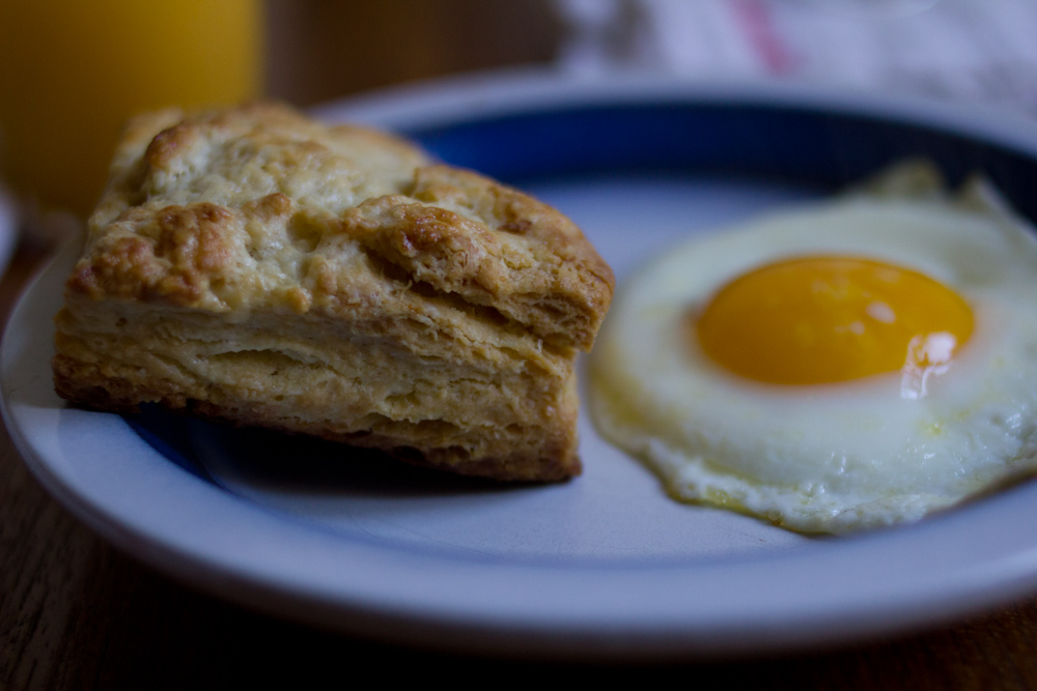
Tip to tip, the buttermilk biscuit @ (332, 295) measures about 6.5 cm.
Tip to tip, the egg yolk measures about 4.2 cm.
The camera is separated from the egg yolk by 19.2 cm.
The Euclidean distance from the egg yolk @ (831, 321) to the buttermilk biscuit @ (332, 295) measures 7.7 cm.
